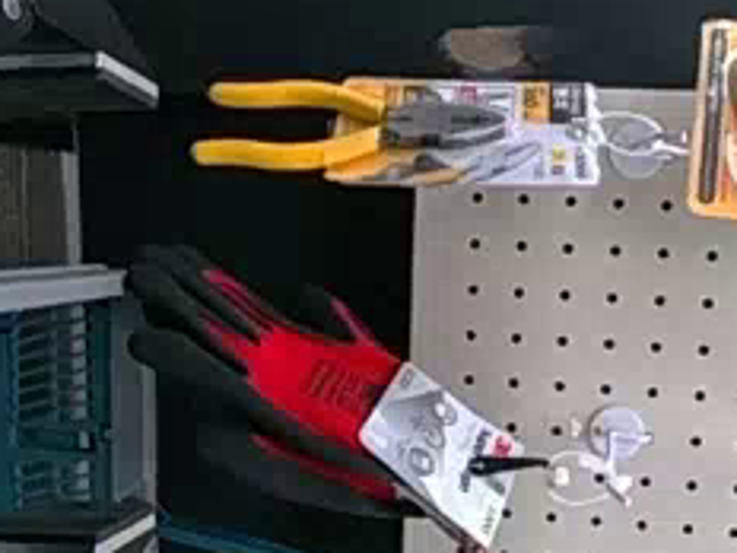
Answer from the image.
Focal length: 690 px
[INFO] d(the basket at (7,405), point (643,306)) (inches): 14.2
[INFO] point-to-point distance point (274,341)–point (541,7) (inches): 10.9
[INFO] range to point (49,322) (inches): 15.4
[INFO] the basket at (7,405) camera range (inches): 15.1
[INFO] larger camera distance point (547,163) or point (541,7): point (541,7)
